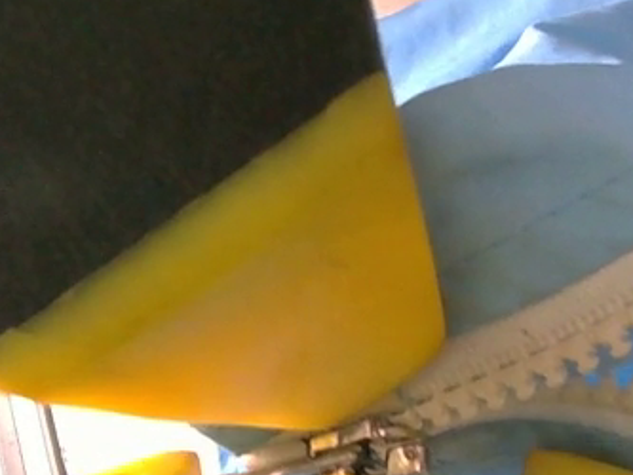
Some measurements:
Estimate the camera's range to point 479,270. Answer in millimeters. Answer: 76 millimeters
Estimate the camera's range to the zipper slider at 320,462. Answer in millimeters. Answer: 82 millimeters
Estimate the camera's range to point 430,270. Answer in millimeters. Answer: 62 millimeters
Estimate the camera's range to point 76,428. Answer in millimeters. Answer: 266 millimeters
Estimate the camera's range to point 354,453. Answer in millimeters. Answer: 82 millimeters
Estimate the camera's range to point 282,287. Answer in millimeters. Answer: 53 millimeters
